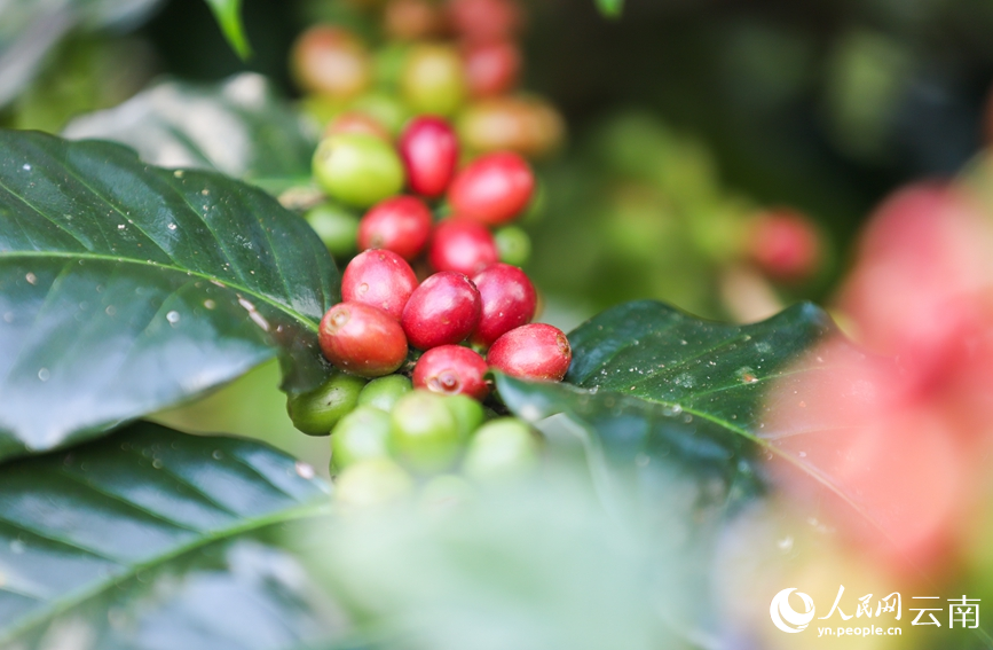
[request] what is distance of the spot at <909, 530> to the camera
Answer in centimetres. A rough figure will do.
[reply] 15
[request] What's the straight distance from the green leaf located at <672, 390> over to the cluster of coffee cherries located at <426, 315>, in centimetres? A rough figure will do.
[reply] 4
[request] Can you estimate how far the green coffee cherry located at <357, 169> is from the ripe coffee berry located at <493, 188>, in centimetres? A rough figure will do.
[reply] 3
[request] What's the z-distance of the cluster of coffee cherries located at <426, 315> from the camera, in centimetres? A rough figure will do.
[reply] 16
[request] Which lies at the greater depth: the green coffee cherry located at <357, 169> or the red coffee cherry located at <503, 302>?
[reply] green coffee cherry
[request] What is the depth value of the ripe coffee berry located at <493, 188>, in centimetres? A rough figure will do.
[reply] 21
